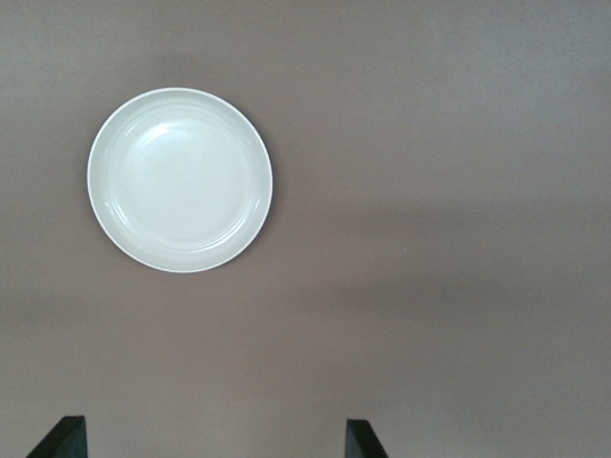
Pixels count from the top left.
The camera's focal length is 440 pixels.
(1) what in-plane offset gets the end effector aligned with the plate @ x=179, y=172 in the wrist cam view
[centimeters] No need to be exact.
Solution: Move the gripper 6 centimetres to the left and 13 centimetres up.
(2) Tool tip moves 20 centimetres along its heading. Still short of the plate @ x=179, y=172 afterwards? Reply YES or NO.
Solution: YES
